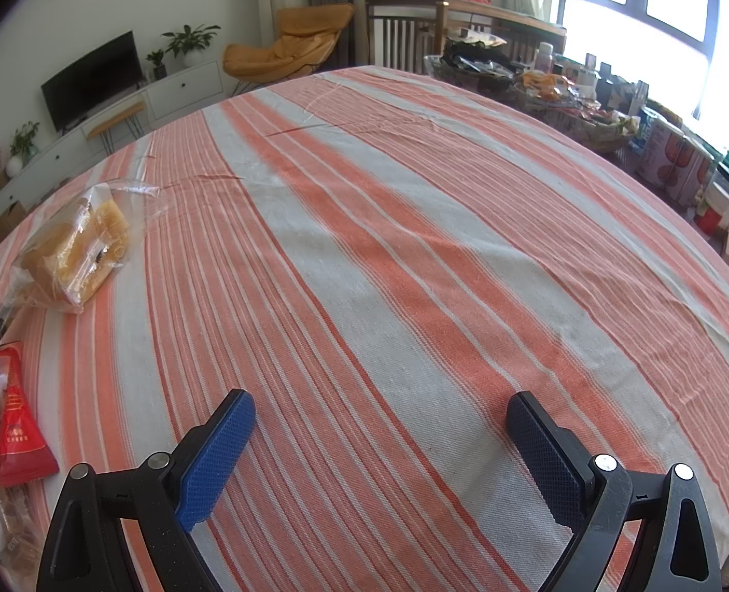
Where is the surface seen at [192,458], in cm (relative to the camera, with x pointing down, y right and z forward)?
(4.2, -4.5, 6.7)

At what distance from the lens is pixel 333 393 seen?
11.7 centimetres

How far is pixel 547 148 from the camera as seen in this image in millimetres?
247

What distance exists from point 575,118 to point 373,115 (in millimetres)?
337

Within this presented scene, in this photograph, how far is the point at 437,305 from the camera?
140 millimetres

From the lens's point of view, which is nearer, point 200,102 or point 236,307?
point 236,307

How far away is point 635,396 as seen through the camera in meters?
0.101

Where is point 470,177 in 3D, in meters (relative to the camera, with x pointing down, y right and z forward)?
(-0.084, 0.074, 0.207)

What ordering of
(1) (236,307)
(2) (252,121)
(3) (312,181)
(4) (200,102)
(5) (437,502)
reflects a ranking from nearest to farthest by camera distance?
(5) (437,502) < (1) (236,307) < (3) (312,181) < (2) (252,121) < (4) (200,102)

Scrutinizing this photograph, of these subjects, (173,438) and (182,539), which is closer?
(182,539)

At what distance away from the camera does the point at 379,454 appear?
10.1 centimetres

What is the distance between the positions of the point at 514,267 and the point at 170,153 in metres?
0.352

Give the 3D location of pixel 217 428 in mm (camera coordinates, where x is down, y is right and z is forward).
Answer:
(39, -44, 82)

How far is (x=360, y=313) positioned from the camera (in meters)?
0.139

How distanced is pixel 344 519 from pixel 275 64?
184.7 cm

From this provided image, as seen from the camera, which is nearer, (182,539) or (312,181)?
(182,539)

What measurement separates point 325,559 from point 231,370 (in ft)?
0.273

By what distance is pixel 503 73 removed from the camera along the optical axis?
513 mm

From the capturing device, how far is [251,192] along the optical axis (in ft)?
0.678

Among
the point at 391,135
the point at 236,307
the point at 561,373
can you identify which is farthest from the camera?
the point at 391,135

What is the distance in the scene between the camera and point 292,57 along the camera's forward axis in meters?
1.330

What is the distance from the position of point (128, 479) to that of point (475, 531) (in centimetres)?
10.6

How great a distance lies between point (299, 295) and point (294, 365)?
0.036 meters
